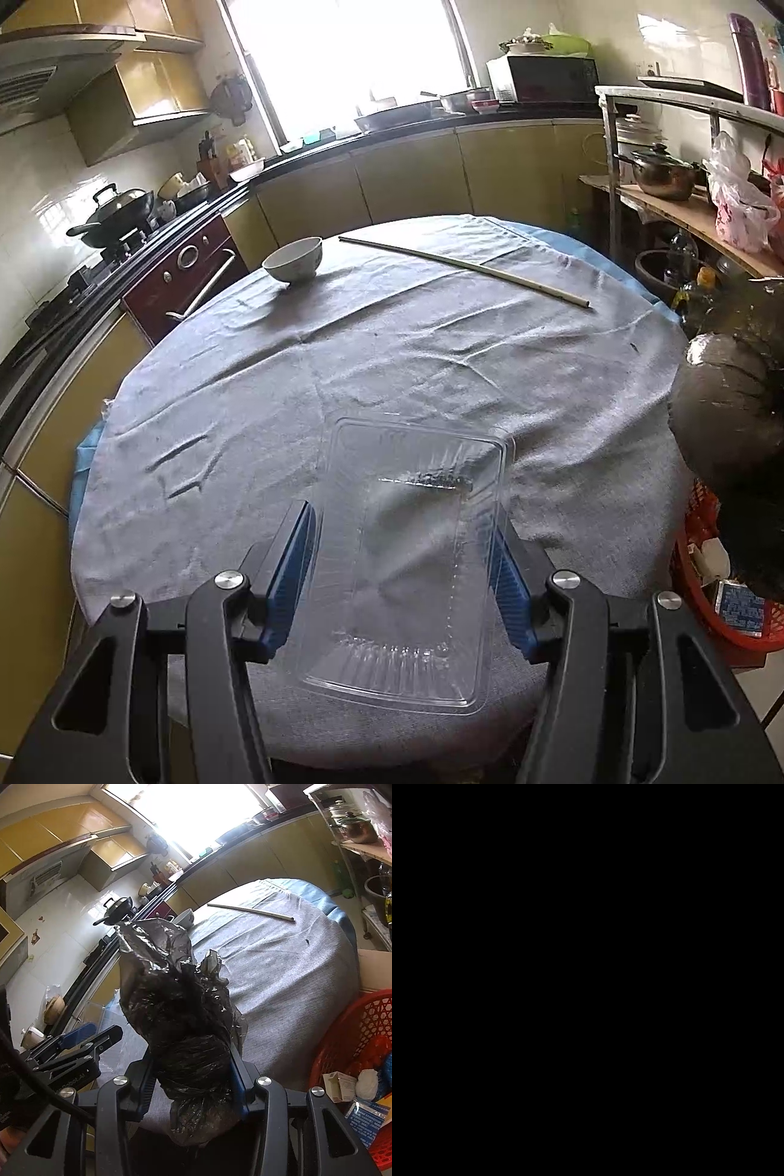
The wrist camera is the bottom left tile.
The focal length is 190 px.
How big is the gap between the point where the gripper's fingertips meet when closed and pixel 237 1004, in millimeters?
168

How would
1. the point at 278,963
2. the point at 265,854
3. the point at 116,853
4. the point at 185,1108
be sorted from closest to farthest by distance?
the point at 185,1108
the point at 278,963
the point at 265,854
the point at 116,853

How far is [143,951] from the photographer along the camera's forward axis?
96 millimetres

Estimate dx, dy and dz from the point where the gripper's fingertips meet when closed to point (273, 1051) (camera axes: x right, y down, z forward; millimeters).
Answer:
(92, 31, 59)

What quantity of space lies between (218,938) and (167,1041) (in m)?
0.425

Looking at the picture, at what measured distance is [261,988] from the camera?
0.881ft

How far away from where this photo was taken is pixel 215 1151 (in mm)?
186

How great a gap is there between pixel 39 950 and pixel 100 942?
542mm

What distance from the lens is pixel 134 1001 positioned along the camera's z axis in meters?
0.091

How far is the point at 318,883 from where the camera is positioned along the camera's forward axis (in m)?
1.093

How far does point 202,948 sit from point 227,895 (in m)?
0.360

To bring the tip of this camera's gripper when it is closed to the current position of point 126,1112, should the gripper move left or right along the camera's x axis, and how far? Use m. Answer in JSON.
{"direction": "left", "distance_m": 0.024}

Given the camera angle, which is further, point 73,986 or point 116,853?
point 116,853

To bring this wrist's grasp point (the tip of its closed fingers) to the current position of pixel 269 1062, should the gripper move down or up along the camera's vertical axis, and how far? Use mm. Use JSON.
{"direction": "down", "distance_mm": 42}

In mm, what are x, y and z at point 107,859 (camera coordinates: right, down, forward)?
(-775, -1115, 1278)

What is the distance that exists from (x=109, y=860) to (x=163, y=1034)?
1.817 metres

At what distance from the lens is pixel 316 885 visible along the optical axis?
1115 millimetres

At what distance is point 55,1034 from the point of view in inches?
21.71

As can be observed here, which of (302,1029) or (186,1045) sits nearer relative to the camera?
(186,1045)

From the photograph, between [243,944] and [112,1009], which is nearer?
[243,944]

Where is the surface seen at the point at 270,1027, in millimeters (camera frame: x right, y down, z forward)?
(92, 57, 209)

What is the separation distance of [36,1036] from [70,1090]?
1.027m

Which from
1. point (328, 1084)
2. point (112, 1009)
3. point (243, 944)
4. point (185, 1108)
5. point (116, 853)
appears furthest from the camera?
point (116, 853)

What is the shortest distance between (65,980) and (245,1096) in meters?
1.421

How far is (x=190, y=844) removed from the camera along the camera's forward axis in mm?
1712

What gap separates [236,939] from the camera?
418 mm

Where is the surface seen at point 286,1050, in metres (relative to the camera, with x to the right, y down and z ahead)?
(0.102, 0.075, 0.176)
